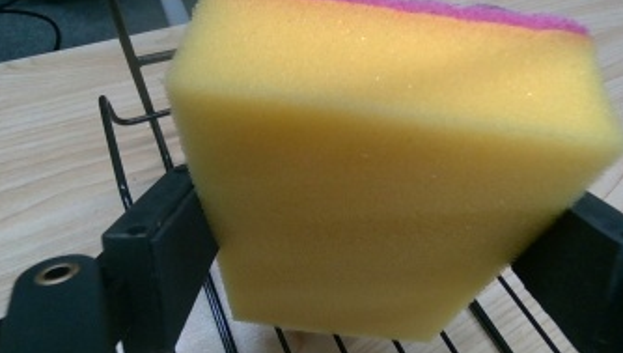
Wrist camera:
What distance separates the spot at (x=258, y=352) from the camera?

The camera is separated from the spot at (x=258, y=352) by 0.171 metres.

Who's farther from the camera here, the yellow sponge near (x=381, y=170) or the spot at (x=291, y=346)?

Between the yellow sponge near (x=381, y=170) and the spot at (x=291, y=346), the object deeper in the scene is the spot at (x=291, y=346).

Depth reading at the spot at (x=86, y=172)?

The camera sees the spot at (x=86, y=172) at a depth of 0.218 metres.

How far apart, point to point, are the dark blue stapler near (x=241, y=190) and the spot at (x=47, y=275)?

This photo doesn't show any dark blue stapler.

